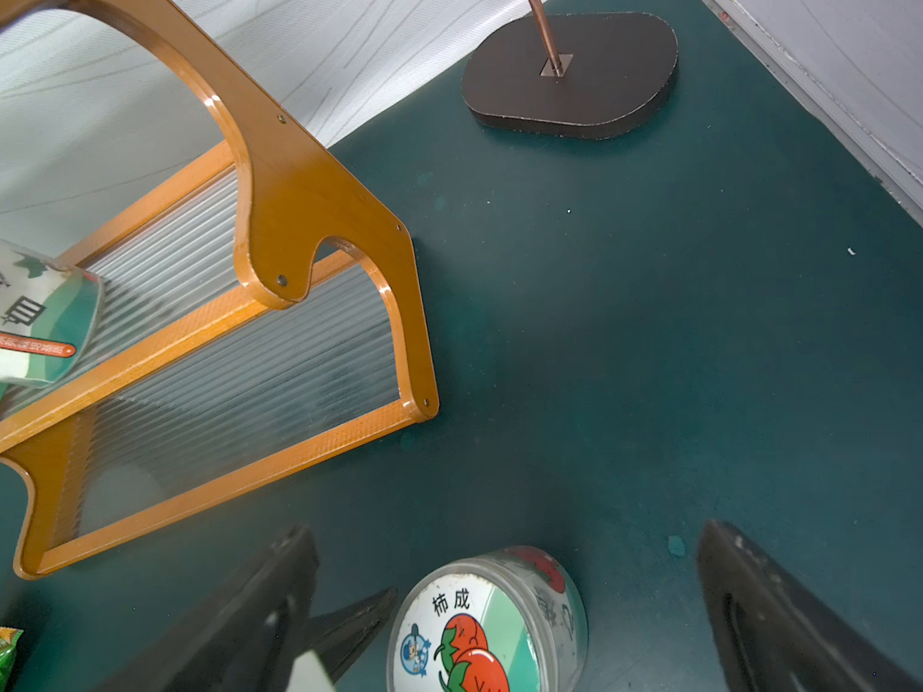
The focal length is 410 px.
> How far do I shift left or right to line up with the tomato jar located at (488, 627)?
left by 0.7 cm
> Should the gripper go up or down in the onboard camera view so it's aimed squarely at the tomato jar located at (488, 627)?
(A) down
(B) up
(A) down
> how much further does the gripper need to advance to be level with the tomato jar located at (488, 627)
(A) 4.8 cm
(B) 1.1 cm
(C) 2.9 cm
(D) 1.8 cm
(A) 4.8 cm
